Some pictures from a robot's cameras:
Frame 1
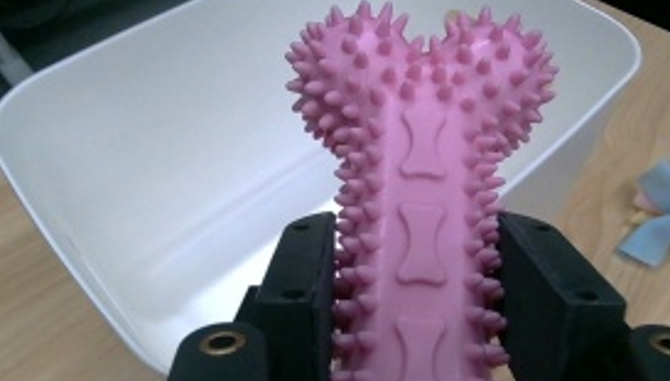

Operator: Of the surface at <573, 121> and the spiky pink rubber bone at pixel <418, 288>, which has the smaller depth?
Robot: the spiky pink rubber bone at pixel <418, 288>
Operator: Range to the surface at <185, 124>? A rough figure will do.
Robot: 12 inches
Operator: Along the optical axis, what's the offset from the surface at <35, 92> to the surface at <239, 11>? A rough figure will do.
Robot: 2 inches
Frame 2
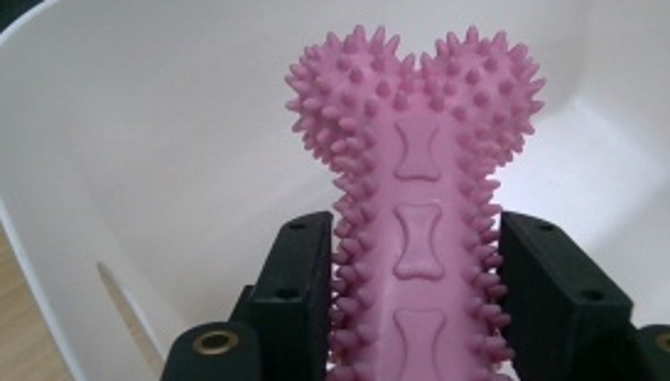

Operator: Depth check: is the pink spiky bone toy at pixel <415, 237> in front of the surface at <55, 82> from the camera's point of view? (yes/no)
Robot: yes
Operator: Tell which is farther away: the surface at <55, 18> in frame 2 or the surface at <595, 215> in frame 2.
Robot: the surface at <595, 215> in frame 2
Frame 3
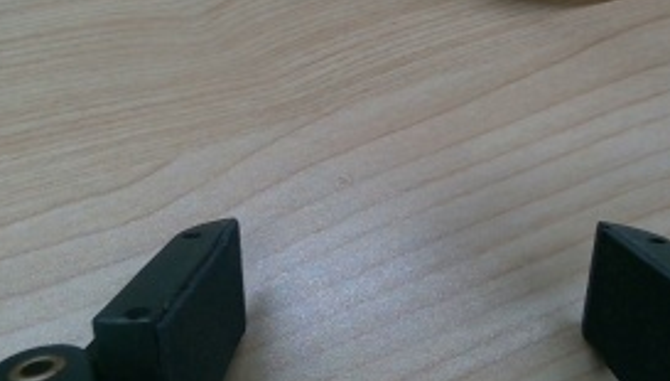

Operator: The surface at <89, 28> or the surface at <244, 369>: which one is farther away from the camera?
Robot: the surface at <89, 28>
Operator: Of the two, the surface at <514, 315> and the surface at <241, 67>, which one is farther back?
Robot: the surface at <241, 67>
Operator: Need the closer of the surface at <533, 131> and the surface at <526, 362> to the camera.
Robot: the surface at <526, 362>
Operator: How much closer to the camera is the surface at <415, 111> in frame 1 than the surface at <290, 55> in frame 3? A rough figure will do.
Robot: 2 inches
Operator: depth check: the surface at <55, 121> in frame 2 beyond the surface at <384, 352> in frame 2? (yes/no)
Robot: yes
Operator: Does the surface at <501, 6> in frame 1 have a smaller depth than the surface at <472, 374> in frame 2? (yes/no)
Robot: no
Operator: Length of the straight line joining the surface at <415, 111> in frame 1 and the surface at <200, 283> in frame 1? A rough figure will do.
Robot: 11 inches
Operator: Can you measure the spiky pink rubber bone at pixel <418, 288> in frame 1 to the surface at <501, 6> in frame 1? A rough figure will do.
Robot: 10 inches
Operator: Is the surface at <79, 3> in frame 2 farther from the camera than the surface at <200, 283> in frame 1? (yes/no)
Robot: no
